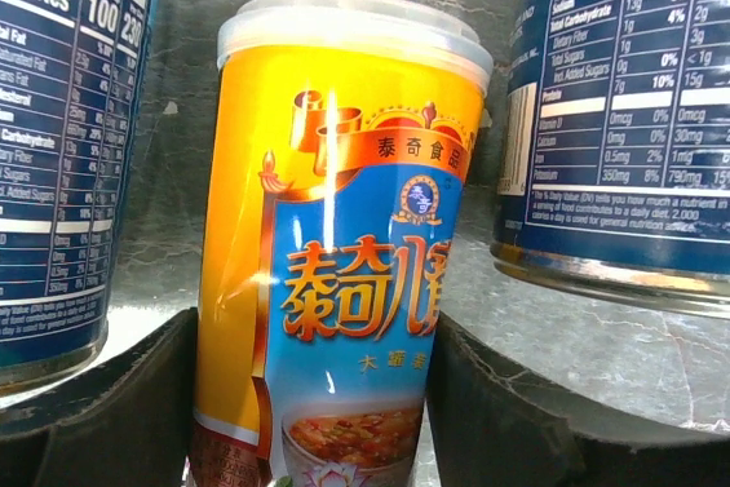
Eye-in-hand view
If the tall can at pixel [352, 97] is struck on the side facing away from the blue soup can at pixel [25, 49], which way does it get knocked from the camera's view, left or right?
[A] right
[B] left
B
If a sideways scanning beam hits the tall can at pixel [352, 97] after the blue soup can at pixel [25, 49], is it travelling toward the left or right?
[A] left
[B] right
B
